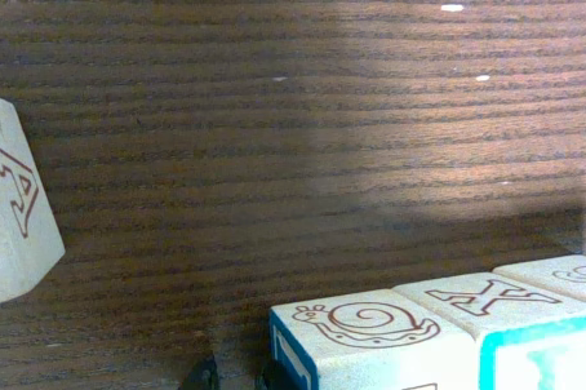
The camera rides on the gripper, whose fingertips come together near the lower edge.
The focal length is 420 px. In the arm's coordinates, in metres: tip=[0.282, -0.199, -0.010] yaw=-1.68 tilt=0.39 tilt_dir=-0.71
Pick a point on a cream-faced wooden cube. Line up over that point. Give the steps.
Cream-faced wooden cube: pixel (377, 359)
Spot straight below the gripper: (230, 374)
Offset right in the picture ~ 0.018 m
Offset up in the picture ~ 0.016 m
Picture right, in the arm's axes = (cos(yaw), sin(yaw)) = (cos(-1.68), sin(-1.68)) = (-0.109, -0.994)
Picture up, in the arm's axes = (-sin(yaw), cos(yaw)) = (0.994, -0.109)
Move = offset right * picture right + offset up * picture up = 0.018 * (-0.109, -0.994) + 0.016 * (0.994, -0.109) = (0.014, -0.020) m
Goal = tip + move = (0.282, -0.199) + (0.014, -0.020) = (0.296, -0.219) m
Length of the move = sqrt(0.014**2 + (-0.020)**2) = 0.024 m
Already lined up (within 0.02 m)? 0.024 >= 0.02, so no
